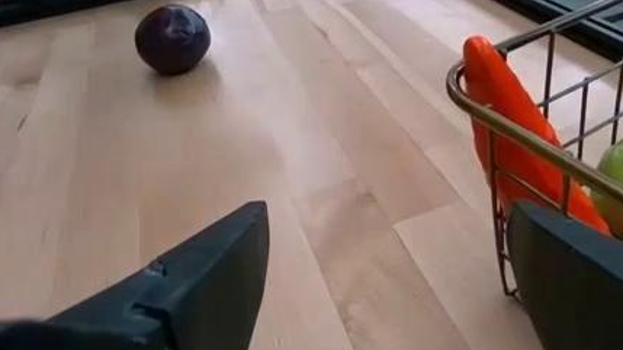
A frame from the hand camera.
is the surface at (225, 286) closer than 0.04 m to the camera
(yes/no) no
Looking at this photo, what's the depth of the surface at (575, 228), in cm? 8.4 cm
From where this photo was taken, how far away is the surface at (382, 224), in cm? 26.9 cm
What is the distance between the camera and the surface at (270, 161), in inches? 12.9 in
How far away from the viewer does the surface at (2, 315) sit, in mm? 261 mm
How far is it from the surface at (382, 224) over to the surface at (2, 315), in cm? 20.8 cm
